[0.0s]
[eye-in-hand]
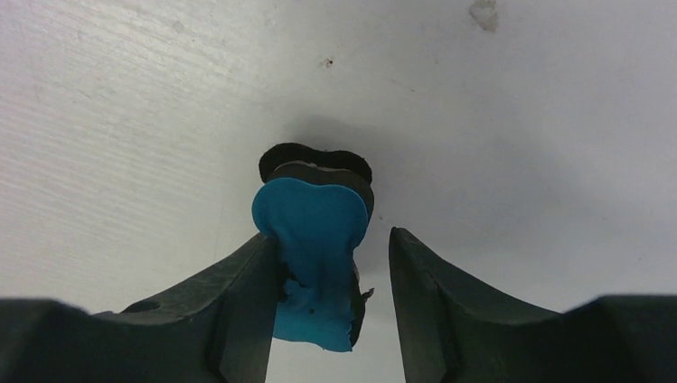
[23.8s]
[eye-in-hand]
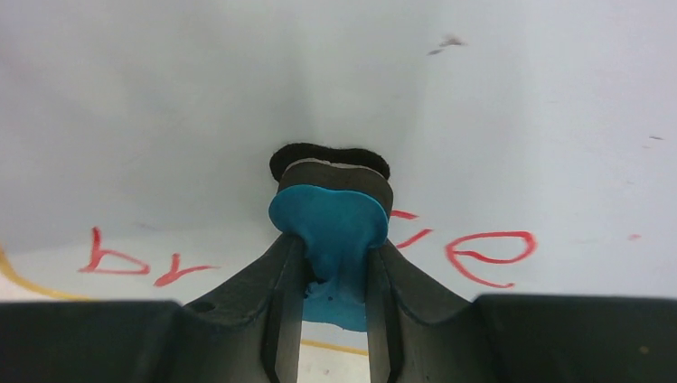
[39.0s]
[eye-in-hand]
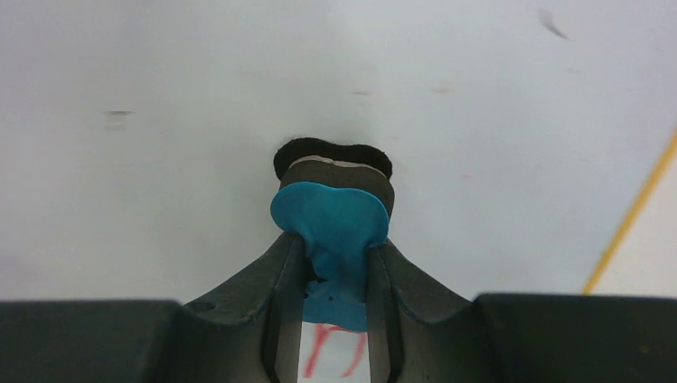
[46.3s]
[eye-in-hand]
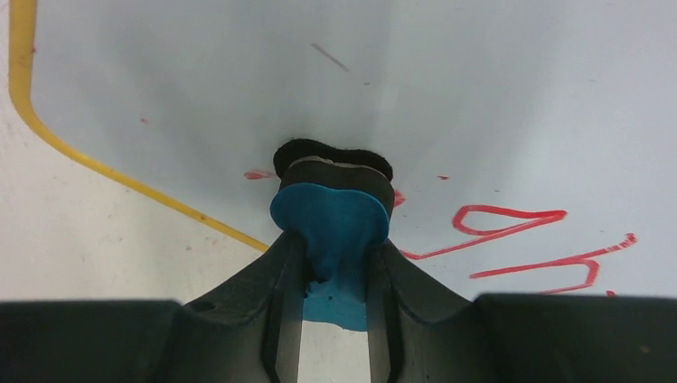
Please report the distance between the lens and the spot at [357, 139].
202 mm
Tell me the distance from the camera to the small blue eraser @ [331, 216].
113 mm
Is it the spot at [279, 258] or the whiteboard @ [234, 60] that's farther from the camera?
the whiteboard @ [234, 60]
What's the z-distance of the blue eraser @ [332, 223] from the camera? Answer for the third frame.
114 mm
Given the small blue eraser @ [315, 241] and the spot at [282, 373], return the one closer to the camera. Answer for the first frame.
the small blue eraser @ [315, 241]
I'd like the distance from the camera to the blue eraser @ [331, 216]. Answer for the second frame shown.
120 mm
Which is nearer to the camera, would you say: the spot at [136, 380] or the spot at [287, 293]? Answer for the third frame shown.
the spot at [136, 380]
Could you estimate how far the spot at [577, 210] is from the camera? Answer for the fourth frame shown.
243 mm
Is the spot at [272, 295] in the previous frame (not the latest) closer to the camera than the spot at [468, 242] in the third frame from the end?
yep
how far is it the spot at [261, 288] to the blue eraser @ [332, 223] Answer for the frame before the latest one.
34 mm
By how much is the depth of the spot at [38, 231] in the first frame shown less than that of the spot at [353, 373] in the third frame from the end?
119 mm
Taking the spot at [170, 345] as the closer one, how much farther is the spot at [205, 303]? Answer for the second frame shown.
40 mm
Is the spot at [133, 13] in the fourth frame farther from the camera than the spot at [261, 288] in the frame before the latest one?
yep
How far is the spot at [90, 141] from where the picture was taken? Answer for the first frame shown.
144 mm
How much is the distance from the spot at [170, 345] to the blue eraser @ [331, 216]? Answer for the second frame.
84 mm
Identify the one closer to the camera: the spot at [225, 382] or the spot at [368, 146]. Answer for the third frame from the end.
the spot at [225, 382]
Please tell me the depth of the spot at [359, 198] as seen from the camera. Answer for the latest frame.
111 mm
